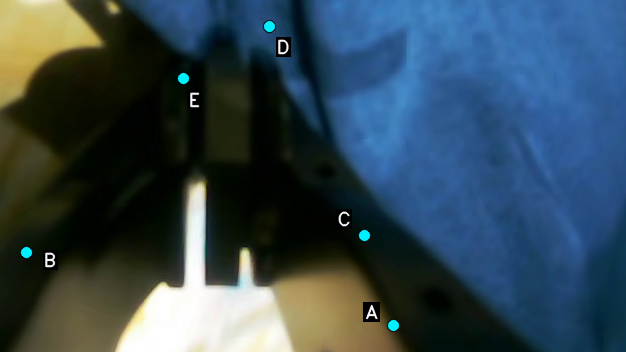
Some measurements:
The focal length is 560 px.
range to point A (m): 0.07
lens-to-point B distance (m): 0.07
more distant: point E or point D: point D
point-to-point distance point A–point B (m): 0.04
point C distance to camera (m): 0.08
